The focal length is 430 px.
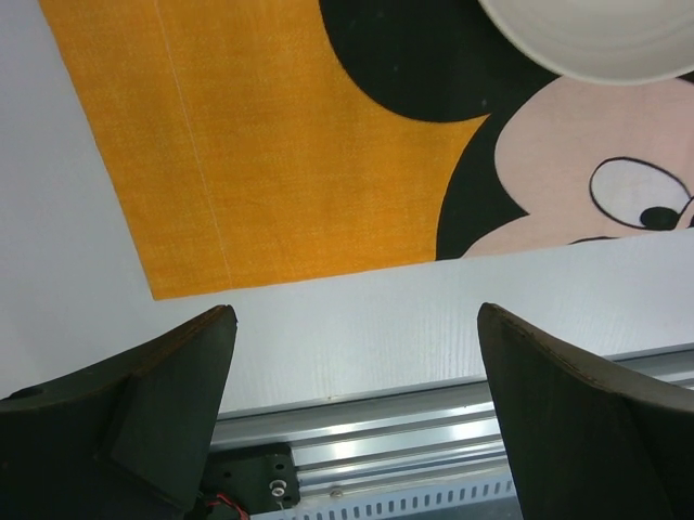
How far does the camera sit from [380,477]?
0.357m

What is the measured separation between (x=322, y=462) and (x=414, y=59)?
302 mm

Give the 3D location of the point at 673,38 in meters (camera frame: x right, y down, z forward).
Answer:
(0.156, -0.108, 0.204)

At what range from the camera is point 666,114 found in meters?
0.237

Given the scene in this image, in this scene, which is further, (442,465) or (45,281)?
(442,465)

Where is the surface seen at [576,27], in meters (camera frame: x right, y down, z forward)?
(0.108, -0.113, 0.203)

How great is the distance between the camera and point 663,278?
11.68 inches

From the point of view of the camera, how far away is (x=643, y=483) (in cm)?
6.4

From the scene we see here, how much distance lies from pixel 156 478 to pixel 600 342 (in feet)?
1.068

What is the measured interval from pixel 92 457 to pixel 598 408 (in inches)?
3.46

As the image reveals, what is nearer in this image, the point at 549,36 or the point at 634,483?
the point at 634,483

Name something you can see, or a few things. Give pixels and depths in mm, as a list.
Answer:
- ribbed aluminium rail [358,432]: 333 mm

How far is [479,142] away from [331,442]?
24.8 centimetres

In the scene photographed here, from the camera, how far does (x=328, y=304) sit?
10.67 inches

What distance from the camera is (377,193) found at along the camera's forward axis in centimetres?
23.9

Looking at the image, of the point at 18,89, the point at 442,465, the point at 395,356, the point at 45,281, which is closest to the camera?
the point at 18,89

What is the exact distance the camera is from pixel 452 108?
22.1 cm

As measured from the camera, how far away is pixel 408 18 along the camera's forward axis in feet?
0.652
